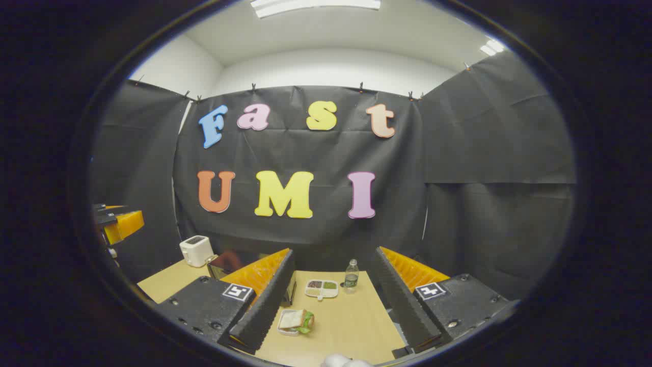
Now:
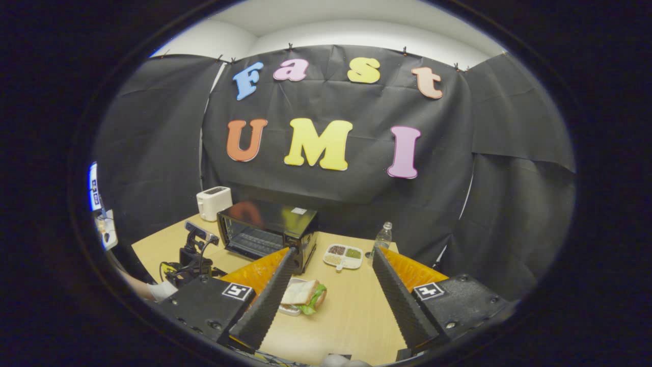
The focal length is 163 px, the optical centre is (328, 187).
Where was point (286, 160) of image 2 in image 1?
[256, 211]
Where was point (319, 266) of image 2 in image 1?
[302, 298]
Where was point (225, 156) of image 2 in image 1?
[198, 206]
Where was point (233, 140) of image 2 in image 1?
[204, 191]
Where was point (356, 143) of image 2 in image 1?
[318, 192]
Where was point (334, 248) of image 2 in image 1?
[312, 283]
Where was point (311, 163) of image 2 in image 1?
[280, 213]
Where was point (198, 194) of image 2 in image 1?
[181, 244]
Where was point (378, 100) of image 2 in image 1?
[335, 147]
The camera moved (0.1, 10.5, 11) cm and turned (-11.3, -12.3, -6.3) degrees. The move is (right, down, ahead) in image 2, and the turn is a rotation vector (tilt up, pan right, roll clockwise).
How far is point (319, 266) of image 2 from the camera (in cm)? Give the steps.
In image 1: (302, 298)
Lens distortion: too large to triangulate
Depth by eye ≈ 56.7 cm
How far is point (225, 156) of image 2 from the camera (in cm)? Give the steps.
In image 1: (198, 206)
Lens distortion: too large to triangulate
Depth by eye ≈ 92.4 cm
